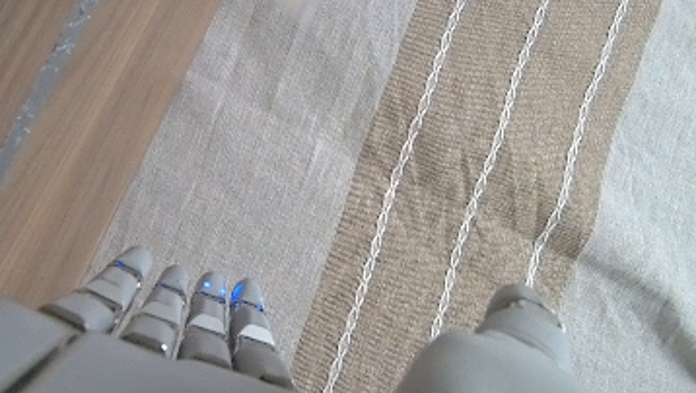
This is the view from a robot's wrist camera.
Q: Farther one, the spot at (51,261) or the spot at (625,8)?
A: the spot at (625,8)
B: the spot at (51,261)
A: A
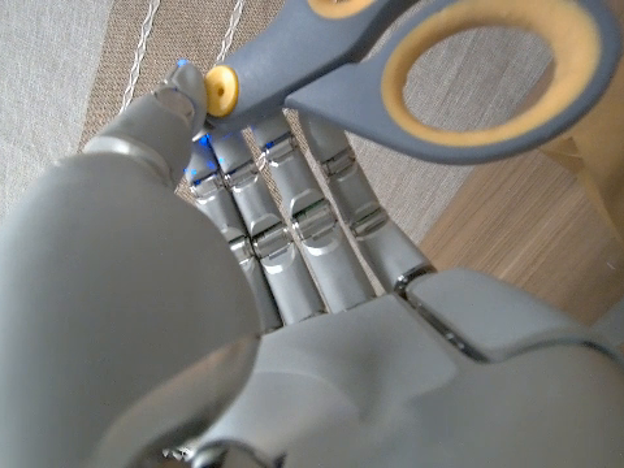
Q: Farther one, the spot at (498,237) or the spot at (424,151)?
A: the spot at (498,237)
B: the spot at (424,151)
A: A
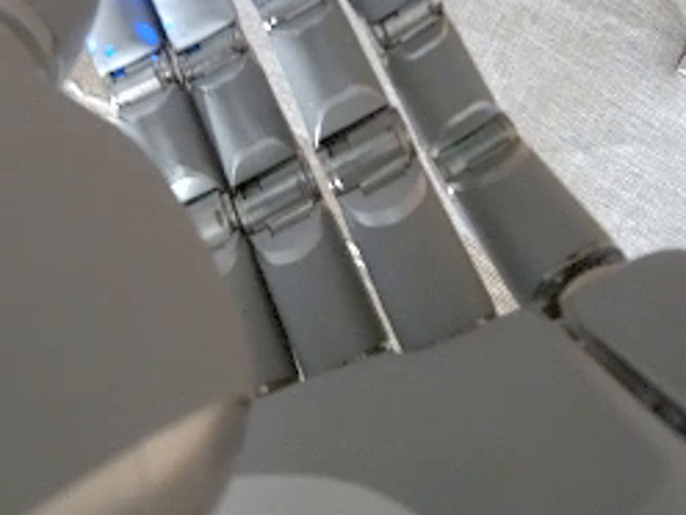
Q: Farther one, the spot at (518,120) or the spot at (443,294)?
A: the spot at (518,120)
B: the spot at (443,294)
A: A
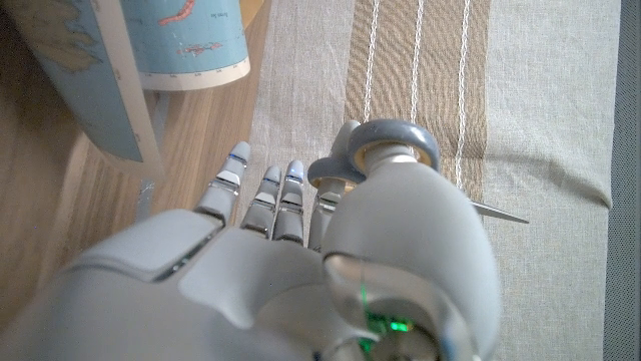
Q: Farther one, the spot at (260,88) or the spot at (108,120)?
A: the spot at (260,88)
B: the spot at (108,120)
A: A
